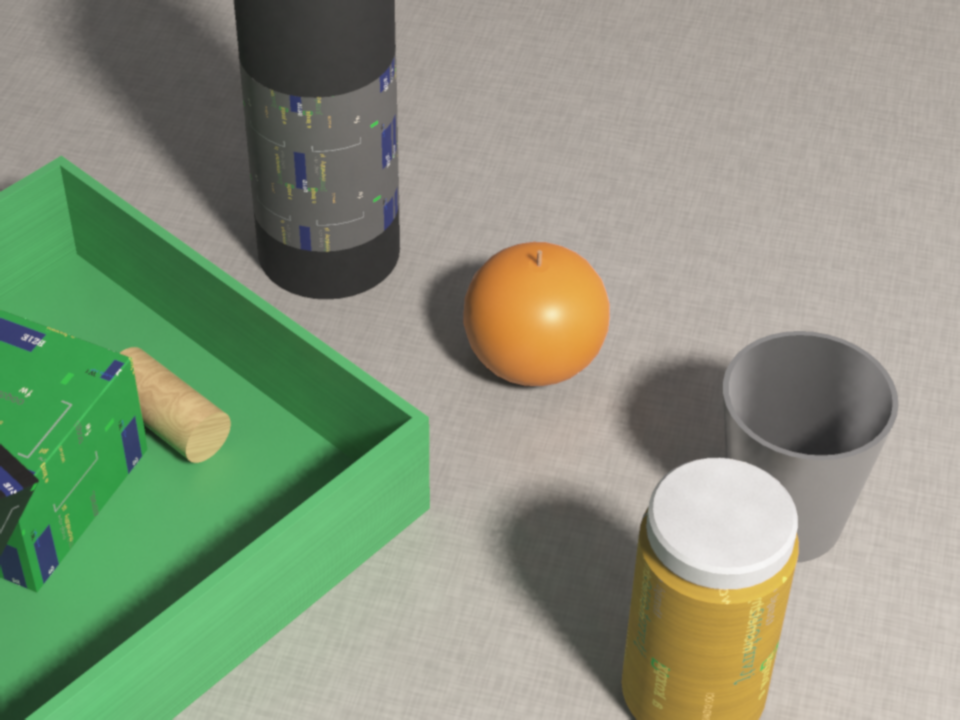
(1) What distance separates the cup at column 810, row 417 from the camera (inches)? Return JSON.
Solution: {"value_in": 41}
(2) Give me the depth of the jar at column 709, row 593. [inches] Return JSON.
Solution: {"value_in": 34}
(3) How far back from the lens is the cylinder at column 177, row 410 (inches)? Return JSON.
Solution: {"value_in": 41}
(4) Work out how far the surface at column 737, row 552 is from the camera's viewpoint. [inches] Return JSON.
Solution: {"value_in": 34}
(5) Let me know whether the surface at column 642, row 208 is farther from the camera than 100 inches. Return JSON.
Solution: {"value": false}
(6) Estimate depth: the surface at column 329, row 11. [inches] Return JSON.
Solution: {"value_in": 40}
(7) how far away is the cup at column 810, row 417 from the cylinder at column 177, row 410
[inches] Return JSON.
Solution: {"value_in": 14}
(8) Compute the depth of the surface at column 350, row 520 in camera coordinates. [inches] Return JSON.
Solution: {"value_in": 39}
